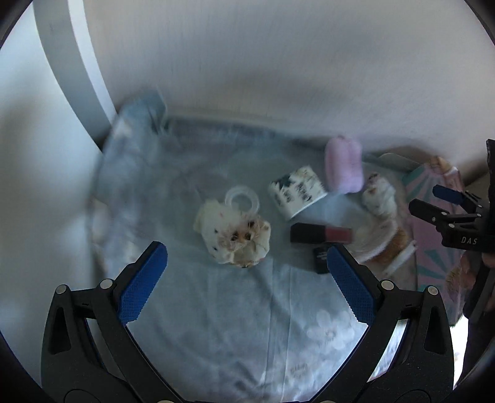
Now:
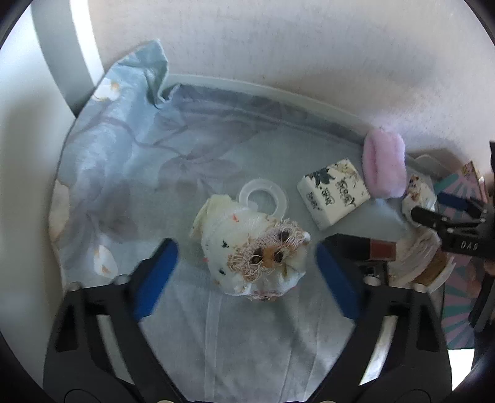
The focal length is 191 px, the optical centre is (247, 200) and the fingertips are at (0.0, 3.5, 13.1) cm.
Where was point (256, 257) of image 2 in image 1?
[234, 237]
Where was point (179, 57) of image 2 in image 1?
[173, 97]
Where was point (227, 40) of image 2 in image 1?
[208, 83]
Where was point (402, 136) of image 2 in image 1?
[361, 140]
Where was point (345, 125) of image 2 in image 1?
[306, 138]
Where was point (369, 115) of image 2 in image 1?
[327, 127]
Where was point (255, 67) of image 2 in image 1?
[231, 102]
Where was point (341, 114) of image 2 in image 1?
[302, 130]
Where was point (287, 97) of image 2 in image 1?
[258, 121]
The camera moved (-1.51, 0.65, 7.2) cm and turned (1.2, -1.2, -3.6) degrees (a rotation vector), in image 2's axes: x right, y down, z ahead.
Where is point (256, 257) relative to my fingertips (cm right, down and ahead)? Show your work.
Match in image 1: (234, 237)
Lens distortion: small
Without the rotation = (234, 237) rotated by (-1.2, 1.2, 3.6) degrees = (236, 240)
Disparity in x = 236 - 256 = -20 px
Pixels from centre = 236 - 247 = -11 px
Depth = (focal length × move right - pixels from centre × move ahead) / disparity = (191 × (-1.51) - (-11) × 7.2) / (-20) = (-288.41 - (-79.2)) / (-20) = -209.21 / (-20) = 10.5 cm
Right of the camera = (x - centre x) × depth / focal length = (256 - 247) × 10.5 / 191 = 0.5 cm
Down from the camera = (y - centre y) × depth / focal length = (257 - 200) × 10.5 / 191 = 3.1 cm
Offset = (right, down, depth) - fingertips = (0.5, 3.1, 10.5) - (0.0, 3.5, 13.1) = (0.5, -0.4, -2.6) cm
Between the fingers? yes
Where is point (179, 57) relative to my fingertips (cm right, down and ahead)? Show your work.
Match in image 1: (173, 97)
Lens distortion: too large to triangulate
Estimated depth ≈ 14.1 cm
Right of the camera ≈ -6.8 cm
Down from the camera ≈ -14.2 cm
Offset = (right, down, depth) - fingertips = (-6.8, -14.2, 14.1) - (0.0, 3.5, 13.1) = (-6.8, -17.7, 1.0) cm
Between the fingers? no
